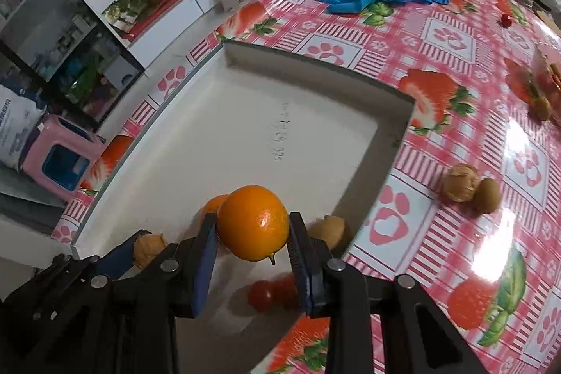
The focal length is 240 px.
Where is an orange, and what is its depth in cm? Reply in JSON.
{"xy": [253, 221], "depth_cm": 9.8}
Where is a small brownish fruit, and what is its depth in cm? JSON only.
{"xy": [457, 181], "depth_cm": 12.1}
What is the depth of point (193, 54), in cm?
25.2
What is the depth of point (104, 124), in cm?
124.2
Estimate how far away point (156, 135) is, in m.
0.235
